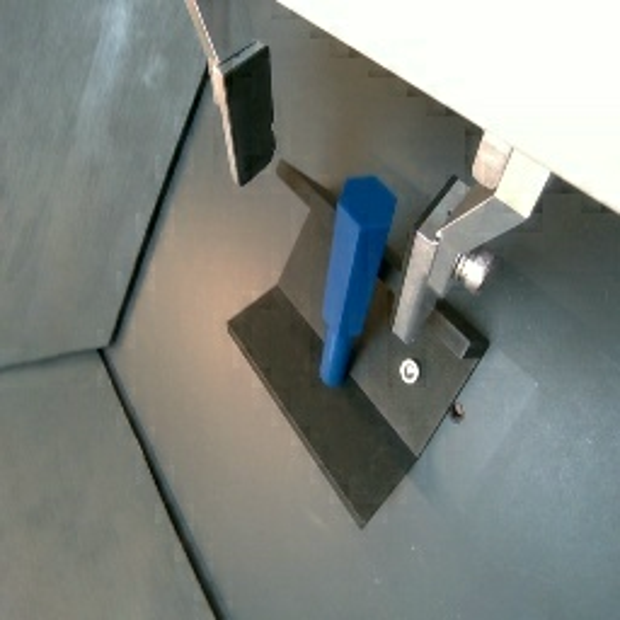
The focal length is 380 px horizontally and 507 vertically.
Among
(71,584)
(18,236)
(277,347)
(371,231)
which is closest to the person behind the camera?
(371,231)

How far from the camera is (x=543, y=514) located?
16.9 cm

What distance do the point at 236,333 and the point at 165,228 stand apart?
14.8 cm

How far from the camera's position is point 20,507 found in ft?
1.020

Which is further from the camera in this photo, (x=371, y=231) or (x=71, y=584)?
(x=71, y=584)

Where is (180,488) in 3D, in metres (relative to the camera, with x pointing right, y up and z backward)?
(-0.102, -0.111, -0.311)

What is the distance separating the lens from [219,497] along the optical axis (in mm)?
285

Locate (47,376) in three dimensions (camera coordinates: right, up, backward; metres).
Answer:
(-0.253, -0.050, -0.370)

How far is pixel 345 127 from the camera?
0.237 meters

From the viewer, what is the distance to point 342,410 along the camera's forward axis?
8.19 inches

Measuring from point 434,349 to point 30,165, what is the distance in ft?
1.133

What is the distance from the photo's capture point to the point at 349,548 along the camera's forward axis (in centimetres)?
22.2

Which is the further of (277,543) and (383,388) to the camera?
(277,543)

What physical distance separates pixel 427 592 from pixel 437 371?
8.7 centimetres

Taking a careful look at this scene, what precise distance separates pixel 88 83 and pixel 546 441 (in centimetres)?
36.5

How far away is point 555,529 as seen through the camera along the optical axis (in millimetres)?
166

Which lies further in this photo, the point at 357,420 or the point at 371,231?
the point at 357,420

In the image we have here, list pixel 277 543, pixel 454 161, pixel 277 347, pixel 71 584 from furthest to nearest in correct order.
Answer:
pixel 71 584 → pixel 277 543 → pixel 277 347 → pixel 454 161

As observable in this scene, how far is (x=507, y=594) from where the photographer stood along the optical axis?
0.576ft

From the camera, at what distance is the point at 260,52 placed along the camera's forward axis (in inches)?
5.51

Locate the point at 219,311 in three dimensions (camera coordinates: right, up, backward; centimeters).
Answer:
(-6.5, -0.1, -29.3)

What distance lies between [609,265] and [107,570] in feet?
1.149

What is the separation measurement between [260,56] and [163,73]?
205 millimetres
